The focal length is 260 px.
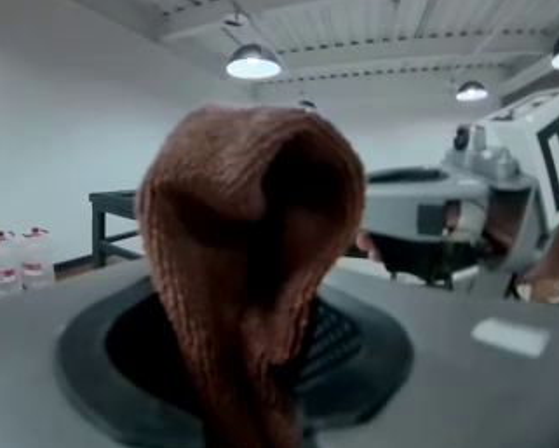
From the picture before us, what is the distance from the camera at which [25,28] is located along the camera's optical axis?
0.943m

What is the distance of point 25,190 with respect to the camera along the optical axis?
1385mm

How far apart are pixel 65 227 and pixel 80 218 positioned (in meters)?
0.157

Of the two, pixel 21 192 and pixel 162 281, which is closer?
pixel 162 281

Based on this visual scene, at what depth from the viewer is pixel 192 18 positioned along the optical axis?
198.9 centimetres

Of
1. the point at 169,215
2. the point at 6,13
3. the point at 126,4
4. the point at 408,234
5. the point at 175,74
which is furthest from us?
the point at 175,74

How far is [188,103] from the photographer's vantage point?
2.866m

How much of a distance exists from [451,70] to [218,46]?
3.619m

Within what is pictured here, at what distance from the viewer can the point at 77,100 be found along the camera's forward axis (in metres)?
1.556

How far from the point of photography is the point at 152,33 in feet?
6.631

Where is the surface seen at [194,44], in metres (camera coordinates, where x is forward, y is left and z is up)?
(2.660, 1.019, 2.198)

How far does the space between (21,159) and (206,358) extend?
215.1 centimetres

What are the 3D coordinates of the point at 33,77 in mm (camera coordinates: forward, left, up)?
(1164, 1720, 900)

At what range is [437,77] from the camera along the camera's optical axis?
11.639 feet

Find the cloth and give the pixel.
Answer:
(248, 230)

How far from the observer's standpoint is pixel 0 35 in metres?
0.817

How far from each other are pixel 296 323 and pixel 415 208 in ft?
0.312

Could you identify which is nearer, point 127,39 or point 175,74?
point 127,39
